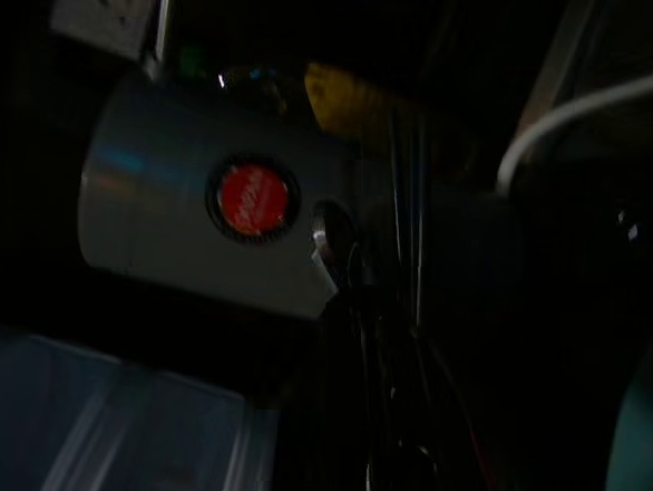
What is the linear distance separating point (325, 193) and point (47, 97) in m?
0.35

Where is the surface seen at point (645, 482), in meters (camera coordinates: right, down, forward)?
(0.096, 0.071, 0.131)

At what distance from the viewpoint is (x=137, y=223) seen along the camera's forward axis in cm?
24.0

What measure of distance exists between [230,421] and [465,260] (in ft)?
0.75

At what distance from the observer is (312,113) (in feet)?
1.32

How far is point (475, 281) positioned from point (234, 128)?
6.43 inches

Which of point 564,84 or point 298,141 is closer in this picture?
point 298,141

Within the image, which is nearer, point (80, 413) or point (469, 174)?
point (80, 413)

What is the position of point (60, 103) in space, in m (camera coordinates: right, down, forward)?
(-0.261, -0.140, 0.432)

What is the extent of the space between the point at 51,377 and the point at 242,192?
24.7 centimetres

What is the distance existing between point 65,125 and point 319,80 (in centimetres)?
25.8

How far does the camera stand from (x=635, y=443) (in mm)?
136

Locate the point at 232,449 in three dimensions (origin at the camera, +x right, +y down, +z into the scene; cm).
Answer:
(-7.3, 15.7, 33.9)

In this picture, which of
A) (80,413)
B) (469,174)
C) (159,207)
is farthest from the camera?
(469,174)

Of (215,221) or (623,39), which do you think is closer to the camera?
(215,221)

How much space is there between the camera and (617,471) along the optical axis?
0.14 m

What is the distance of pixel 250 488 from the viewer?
0.31 metres

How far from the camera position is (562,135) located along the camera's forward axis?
323 mm

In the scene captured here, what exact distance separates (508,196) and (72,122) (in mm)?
409

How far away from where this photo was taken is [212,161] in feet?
0.78

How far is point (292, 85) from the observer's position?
393 mm

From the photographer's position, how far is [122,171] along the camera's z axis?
0.23 metres

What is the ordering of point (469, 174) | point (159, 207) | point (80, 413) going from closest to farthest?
point (159, 207)
point (80, 413)
point (469, 174)
